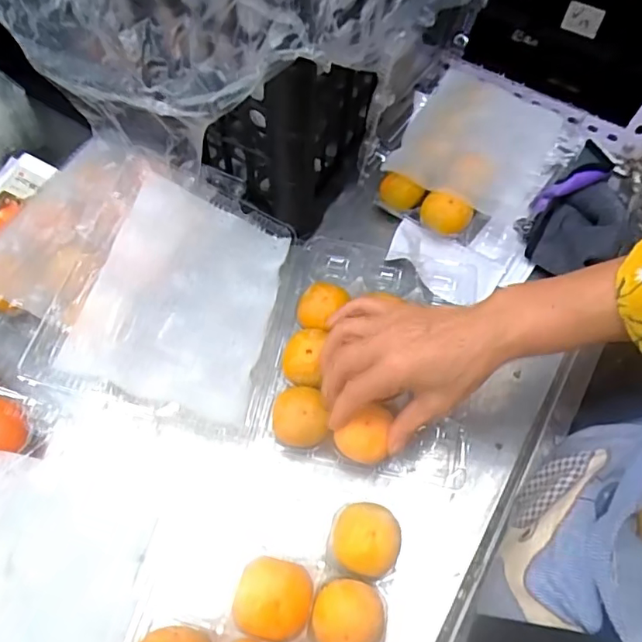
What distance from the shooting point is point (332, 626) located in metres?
0.350

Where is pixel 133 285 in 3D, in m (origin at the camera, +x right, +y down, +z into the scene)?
(-0.157, -0.030, 0.447)

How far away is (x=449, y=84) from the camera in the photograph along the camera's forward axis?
61.8 centimetres

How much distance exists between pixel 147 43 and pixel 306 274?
242 millimetres

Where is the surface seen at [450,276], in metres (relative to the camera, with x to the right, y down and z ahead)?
(0.129, -0.045, 0.533)

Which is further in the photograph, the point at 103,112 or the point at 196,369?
the point at 103,112

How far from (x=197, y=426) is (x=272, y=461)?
7.0 centimetres

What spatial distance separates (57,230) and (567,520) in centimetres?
45.9

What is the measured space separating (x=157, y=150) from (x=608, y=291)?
0.394 meters

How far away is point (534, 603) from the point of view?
292mm

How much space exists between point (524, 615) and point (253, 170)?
17.87 inches

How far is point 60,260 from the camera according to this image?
0.464 meters

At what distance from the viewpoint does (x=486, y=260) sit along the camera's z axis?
1.774 feet

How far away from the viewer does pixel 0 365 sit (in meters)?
0.471

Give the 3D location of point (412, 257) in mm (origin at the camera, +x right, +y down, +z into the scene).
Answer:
(91, -63, 530)

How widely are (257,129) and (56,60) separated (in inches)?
6.96

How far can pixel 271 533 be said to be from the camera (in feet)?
1.435

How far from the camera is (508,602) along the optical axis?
0.312 m

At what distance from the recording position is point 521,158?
1.944 ft

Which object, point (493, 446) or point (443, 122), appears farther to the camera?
point (443, 122)

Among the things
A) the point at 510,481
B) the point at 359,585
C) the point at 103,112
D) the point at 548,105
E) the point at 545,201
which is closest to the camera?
the point at 359,585

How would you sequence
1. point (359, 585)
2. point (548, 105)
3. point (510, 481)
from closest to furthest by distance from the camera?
point (359, 585) → point (510, 481) → point (548, 105)

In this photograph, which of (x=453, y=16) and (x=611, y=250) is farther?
(x=453, y=16)
